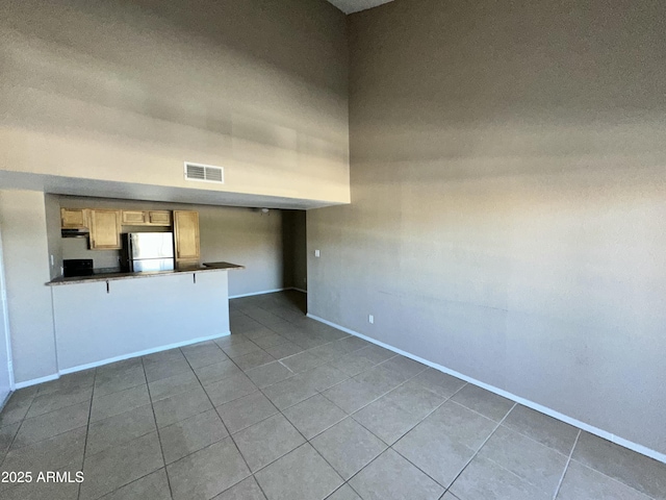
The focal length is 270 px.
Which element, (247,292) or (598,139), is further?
(247,292)

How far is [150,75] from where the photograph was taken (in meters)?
2.44

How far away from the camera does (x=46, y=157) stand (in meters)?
2.04

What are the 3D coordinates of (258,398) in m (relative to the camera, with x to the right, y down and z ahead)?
(-0.72, 1.44, 2.60)

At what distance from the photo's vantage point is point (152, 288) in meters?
3.53

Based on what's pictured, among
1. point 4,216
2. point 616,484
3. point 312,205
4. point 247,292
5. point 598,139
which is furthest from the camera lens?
point 247,292

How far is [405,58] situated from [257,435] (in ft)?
13.9

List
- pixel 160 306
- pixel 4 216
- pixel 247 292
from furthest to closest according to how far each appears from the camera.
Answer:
pixel 247 292 > pixel 160 306 > pixel 4 216

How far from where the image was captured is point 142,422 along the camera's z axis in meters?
2.26

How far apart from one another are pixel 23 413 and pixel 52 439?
64 centimetres

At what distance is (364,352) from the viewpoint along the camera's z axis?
361 cm

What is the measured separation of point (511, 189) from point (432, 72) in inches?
63.4

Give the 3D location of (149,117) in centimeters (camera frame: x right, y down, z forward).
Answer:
(-168, -122, 245)

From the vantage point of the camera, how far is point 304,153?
11.7 ft

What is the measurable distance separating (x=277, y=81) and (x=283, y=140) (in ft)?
2.23

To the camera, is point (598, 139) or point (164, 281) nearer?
point (598, 139)

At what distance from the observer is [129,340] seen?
11.2 feet

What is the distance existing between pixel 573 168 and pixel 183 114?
3.53 m

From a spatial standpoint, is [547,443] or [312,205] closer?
[547,443]

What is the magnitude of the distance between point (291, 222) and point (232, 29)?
473 centimetres

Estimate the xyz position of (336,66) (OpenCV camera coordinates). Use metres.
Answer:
(0.05, -2.67, 3.88)

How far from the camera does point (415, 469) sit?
5.99ft

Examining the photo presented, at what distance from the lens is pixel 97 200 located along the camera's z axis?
15.4 ft
